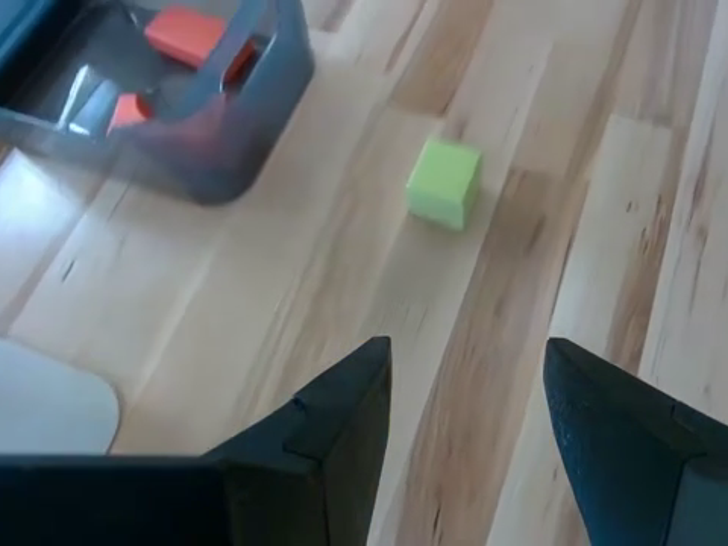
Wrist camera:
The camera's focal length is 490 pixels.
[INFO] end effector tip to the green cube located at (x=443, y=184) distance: 5.5 inches
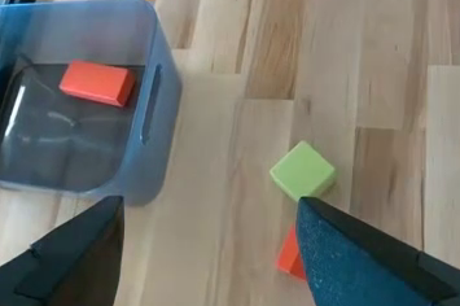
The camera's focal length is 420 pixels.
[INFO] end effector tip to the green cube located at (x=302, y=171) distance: 6.8 inches
